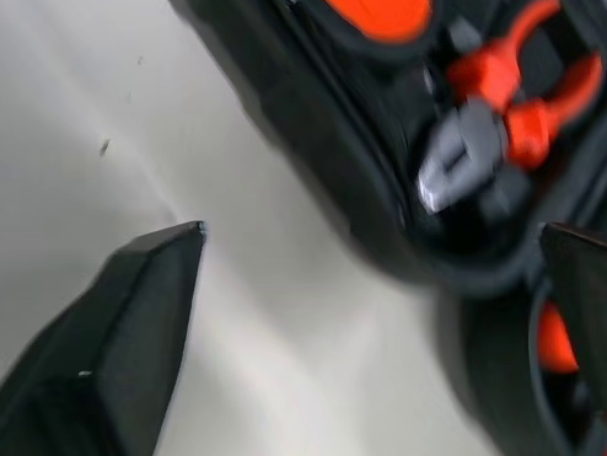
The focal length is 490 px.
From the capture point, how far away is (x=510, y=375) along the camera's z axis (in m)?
0.149

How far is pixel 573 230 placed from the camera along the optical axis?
0.091 meters

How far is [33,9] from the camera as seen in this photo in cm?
11.3

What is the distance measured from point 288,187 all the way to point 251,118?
0.021 meters

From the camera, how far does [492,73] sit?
0.165 metres

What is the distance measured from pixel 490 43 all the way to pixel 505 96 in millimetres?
22

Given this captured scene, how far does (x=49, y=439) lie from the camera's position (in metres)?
0.063

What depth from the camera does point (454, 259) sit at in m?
0.139

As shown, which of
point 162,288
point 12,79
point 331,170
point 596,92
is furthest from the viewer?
point 596,92

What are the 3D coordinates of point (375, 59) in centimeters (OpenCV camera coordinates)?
(2.1, -4.8, 13.7)

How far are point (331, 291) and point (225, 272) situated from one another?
3.0 centimetres

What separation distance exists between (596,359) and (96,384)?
3.11 inches

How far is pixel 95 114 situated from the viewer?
0.115 m

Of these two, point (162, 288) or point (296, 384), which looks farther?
point (296, 384)

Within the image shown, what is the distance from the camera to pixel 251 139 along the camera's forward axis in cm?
13.1

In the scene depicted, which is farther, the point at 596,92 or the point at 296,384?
the point at 596,92

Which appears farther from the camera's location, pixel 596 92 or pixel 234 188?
pixel 596 92

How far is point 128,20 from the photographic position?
0.122m

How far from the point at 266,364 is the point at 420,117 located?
0.278ft

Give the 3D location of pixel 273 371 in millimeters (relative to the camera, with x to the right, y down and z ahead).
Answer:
(-7, 36, 122)

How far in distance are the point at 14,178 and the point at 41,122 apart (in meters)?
0.014

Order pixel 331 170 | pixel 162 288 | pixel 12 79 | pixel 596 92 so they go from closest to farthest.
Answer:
pixel 162 288 → pixel 12 79 → pixel 331 170 → pixel 596 92

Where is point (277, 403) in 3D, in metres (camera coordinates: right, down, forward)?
(-0.006, 0.043, 0.120)
